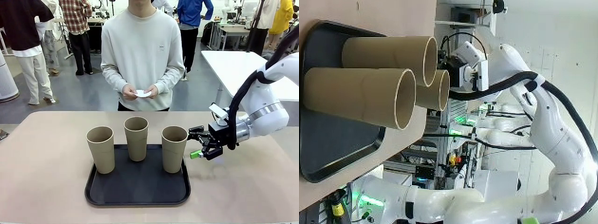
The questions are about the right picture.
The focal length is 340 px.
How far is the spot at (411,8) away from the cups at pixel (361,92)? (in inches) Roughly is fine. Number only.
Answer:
26
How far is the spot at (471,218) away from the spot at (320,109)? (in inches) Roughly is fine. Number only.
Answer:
24
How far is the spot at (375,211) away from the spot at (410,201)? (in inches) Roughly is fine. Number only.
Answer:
4
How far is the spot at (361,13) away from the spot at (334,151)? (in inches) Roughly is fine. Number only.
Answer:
11
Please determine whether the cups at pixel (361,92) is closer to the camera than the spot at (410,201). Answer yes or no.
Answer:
yes
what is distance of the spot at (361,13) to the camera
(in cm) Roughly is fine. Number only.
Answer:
68
